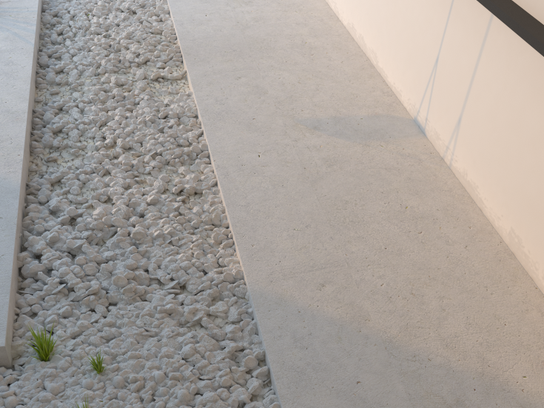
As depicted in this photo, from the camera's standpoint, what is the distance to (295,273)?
96.4 inches

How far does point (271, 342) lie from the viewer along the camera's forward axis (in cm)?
216

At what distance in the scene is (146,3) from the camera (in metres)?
4.56

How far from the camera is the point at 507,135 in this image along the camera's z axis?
2.67 metres

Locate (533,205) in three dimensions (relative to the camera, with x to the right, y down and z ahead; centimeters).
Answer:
(97, 1, 252)

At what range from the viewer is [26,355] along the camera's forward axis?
81.1 inches

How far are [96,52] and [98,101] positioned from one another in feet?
1.88

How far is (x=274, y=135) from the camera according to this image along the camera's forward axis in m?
3.24

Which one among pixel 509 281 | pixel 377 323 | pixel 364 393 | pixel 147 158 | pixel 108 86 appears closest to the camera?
pixel 364 393

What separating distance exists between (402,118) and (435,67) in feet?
1.10

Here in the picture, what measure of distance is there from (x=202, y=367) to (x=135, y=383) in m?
0.22

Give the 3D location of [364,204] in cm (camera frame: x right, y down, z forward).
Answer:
(39, 1, 284)

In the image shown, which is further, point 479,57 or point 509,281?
point 479,57

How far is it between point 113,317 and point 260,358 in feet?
1.75

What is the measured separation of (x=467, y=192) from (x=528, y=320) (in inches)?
30.6

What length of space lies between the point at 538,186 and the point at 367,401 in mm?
1070

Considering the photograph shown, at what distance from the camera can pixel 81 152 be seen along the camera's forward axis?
3.09 meters

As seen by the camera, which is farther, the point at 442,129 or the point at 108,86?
the point at 108,86

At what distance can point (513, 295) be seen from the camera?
245 cm

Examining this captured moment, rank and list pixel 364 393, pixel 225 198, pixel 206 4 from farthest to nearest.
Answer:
pixel 206 4
pixel 225 198
pixel 364 393

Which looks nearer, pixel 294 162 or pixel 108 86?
pixel 294 162

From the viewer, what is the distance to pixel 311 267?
2.48m

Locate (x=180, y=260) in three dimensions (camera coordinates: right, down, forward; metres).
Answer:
(-0.35, 0.21, 2.47)
